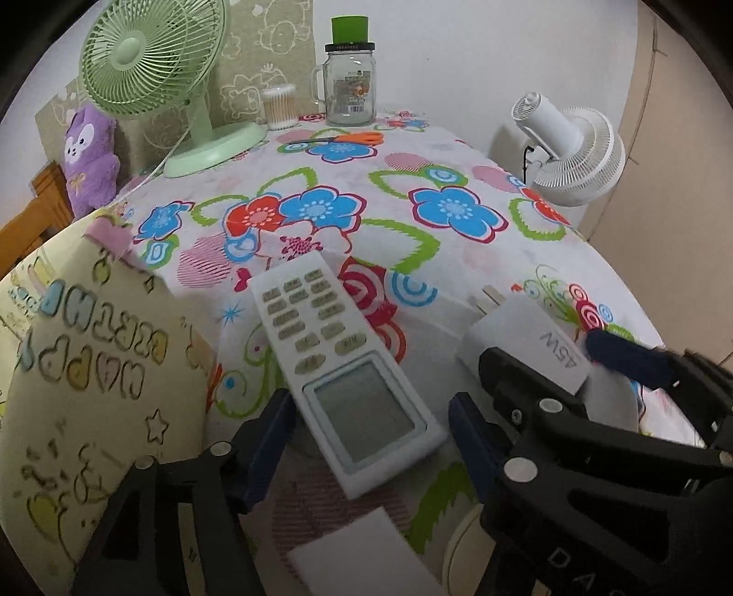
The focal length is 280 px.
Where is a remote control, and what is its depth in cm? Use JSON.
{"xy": [370, 425], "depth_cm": 9.7}
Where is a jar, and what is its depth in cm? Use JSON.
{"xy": [349, 83], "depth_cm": 29.5}
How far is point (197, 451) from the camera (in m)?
0.10
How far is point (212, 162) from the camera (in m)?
0.29
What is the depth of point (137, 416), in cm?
6.6
